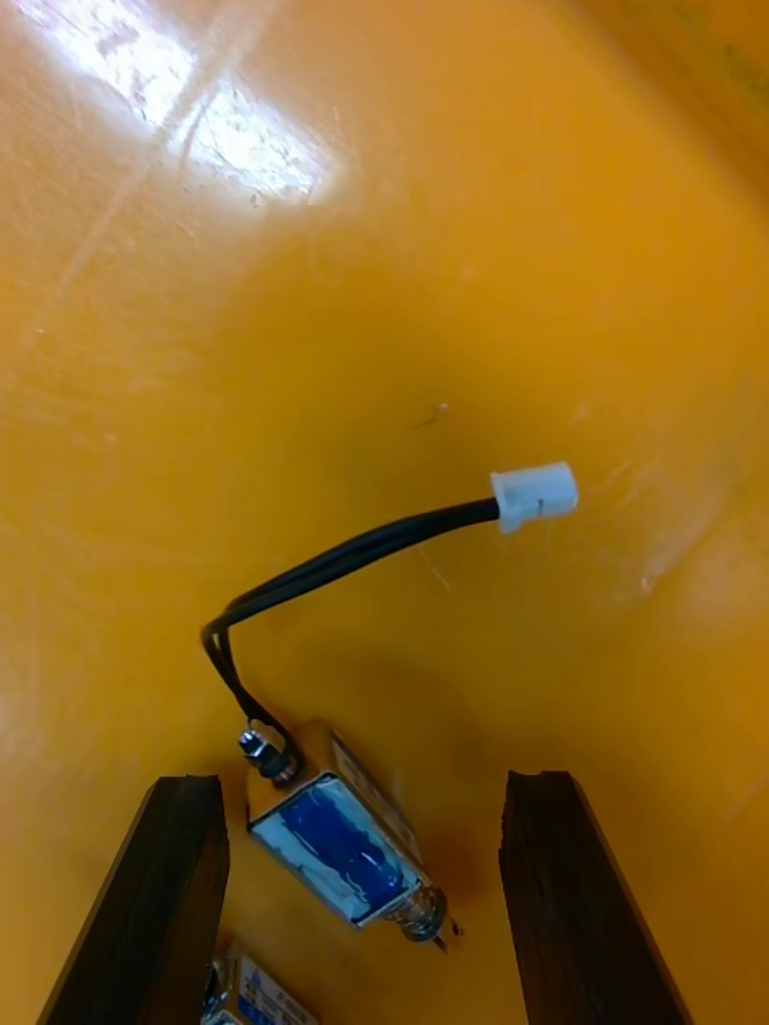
### How far into the scene is the white plug @ (532,495), counting from the camera?
10.2cm

### Find the depth of the black lead @ (354,561).
10.2cm

### Longest visible extent of the white plug @ (532,495)?
1.3cm

